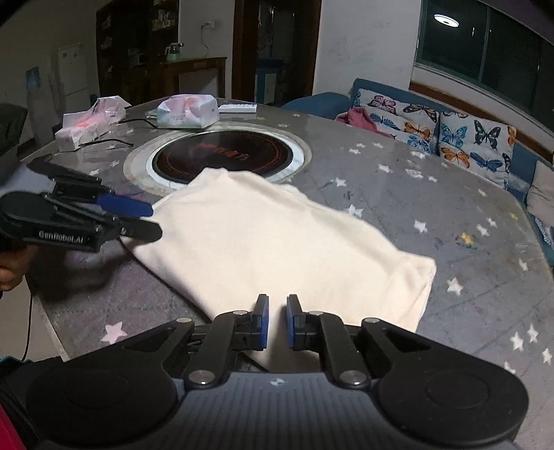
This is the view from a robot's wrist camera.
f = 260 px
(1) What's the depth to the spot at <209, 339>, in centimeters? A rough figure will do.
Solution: 7 cm
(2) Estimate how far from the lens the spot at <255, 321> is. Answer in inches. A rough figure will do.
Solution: 4 in
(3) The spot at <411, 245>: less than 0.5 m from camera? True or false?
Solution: true
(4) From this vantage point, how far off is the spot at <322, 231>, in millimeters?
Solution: 207 mm
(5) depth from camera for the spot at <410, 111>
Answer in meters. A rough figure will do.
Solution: 1.41 m
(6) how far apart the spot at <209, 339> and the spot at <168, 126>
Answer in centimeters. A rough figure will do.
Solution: 54 cm
